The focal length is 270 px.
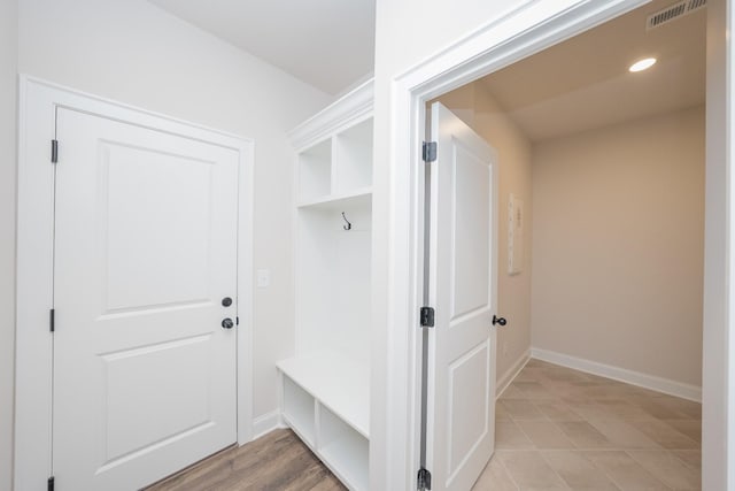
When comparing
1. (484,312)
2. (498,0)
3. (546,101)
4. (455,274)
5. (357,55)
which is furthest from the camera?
(546,101)

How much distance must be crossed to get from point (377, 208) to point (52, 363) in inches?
67.3

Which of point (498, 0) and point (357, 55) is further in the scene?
point (357, 55)

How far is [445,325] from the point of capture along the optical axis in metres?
1.25

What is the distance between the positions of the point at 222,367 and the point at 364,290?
109 cm

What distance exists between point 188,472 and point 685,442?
3.31 m

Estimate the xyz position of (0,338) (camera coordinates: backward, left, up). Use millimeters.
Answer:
(-1138, 1520, -385)

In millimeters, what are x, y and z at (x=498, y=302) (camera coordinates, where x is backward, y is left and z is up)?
(-2557, -1224, -534)

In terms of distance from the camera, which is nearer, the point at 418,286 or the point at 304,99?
the point at 418,286

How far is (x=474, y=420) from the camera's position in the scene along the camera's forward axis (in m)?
1.55

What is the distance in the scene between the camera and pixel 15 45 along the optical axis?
1203mm

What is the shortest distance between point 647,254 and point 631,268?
19 cm

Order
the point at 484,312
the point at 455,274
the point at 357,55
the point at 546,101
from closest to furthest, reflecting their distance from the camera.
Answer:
the point at 455,274
the point at 484,312
the point at 357,55
the point at 546,101

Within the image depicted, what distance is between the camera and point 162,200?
1.60 meters

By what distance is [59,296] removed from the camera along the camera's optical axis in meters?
1.32

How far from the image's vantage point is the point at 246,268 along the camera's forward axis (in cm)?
193

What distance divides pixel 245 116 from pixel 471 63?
5.23ft

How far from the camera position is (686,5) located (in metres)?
1.42

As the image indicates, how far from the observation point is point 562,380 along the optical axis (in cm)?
289

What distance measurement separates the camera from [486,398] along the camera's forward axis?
1.67 metres

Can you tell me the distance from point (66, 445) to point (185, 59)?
2170 millimetres

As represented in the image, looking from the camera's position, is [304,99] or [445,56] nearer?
[445,56]

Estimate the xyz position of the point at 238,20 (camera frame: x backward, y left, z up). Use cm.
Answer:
(-167, 78, 137)
